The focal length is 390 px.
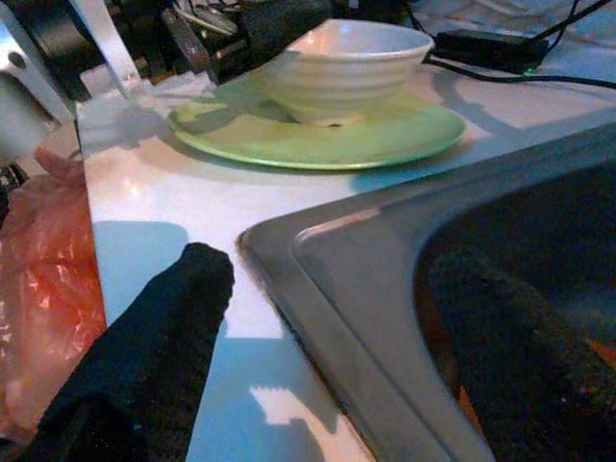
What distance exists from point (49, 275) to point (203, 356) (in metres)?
0.389

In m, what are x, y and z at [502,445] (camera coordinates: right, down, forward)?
(0.038, 0.041, 0.072)

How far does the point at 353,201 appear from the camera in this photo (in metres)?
0.228

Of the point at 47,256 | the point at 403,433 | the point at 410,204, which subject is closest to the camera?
the point at 403,433

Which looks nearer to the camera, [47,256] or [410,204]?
[410,204]

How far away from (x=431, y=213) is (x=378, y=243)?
0.151ft

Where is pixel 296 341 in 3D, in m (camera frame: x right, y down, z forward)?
(-0.003, 0.045, 0.153)

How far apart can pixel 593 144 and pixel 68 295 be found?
503mm

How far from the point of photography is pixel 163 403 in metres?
0.063

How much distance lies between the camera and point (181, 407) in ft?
0.229

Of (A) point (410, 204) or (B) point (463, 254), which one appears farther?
(A) point (410, 204)

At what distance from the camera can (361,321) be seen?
15.8 cm

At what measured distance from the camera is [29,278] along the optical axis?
38.7cm

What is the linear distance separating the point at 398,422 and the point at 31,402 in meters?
0.440

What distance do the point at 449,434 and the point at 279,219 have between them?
0.424 ft

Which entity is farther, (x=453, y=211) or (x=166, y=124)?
(x=166, y=124)

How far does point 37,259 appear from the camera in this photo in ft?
1.264

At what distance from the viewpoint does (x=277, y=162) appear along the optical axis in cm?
24.6

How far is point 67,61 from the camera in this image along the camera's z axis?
0.173 m

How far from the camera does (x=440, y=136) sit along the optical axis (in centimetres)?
29.1

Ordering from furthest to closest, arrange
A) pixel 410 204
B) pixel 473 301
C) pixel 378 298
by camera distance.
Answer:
pixel 410 204, pixel 378 298, pixel 473 301

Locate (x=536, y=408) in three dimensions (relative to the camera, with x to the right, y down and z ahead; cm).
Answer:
(3.9, 3.0, 6.3)

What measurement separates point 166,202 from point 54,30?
0.102 meters
